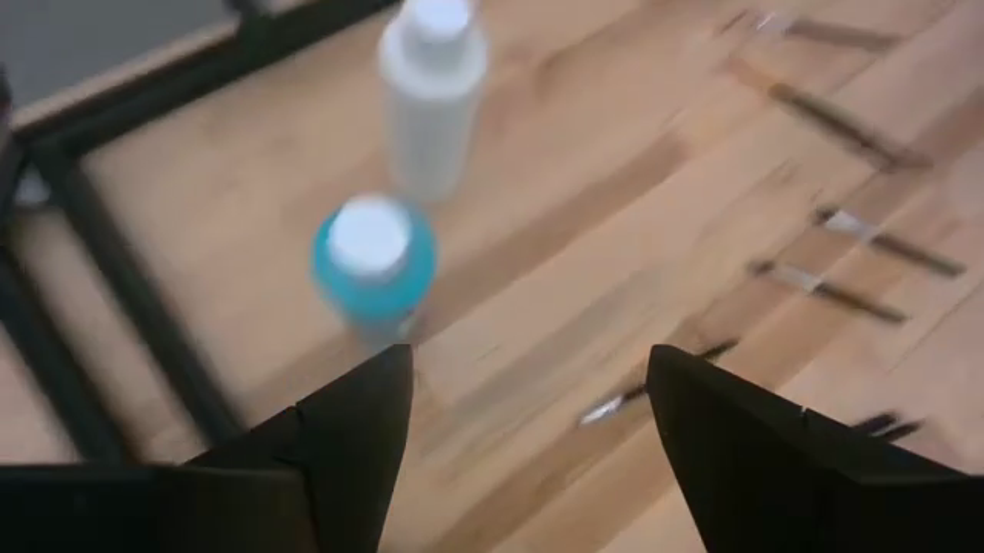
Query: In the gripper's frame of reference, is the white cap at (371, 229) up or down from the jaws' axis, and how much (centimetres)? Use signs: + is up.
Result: +1.4
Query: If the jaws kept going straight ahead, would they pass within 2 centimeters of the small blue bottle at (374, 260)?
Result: No.
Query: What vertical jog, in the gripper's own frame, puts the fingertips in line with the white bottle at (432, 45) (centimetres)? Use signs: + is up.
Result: +7.7
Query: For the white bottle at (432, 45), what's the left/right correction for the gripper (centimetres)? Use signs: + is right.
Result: -3.6
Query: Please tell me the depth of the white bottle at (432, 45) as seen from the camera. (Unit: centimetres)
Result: 20.1
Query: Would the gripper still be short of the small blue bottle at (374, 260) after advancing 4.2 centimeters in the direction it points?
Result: Yes.
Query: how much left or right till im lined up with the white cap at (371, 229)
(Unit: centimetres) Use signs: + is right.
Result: -5.3
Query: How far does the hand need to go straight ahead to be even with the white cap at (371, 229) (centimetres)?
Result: 7.0
